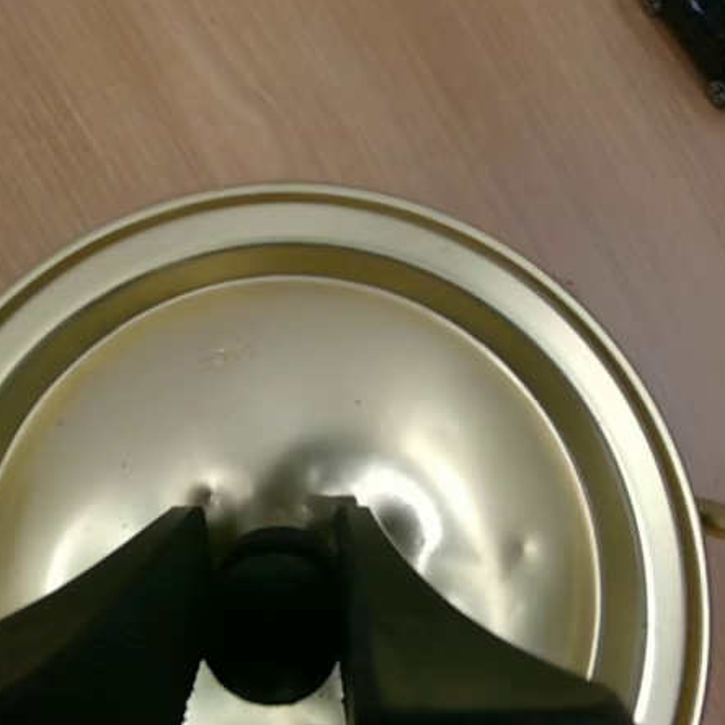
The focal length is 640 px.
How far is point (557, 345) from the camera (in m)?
0.14
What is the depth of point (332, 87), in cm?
22.0
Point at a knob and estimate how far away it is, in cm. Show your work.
Position in the image: (275, 619)
Edges: (272, 528), (272, 704)
Span in pixels = 704 - 528 = 176 px
True span ≈ 3.0 cm
Depth = focal length · true span / span in pixels = 640 · 3.0 / 176 = 10.9 cm
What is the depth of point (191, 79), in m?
0.22
